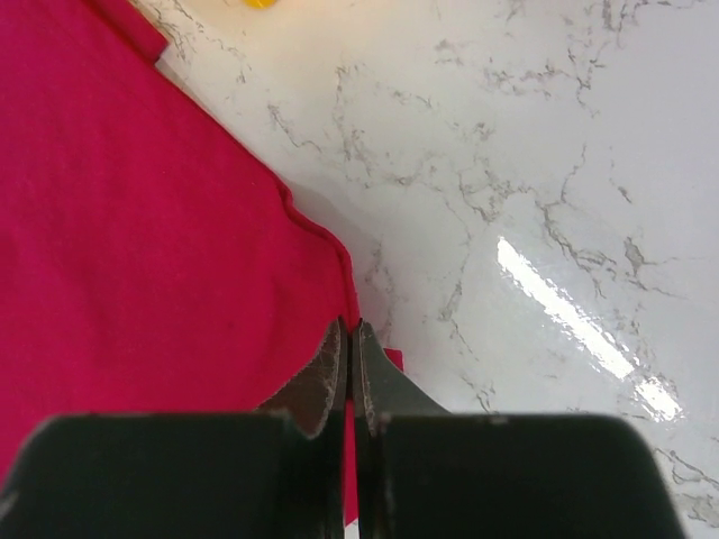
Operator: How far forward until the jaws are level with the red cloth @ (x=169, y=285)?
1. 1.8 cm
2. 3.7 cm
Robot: 2
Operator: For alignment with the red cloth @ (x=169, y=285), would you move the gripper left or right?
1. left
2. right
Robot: 1
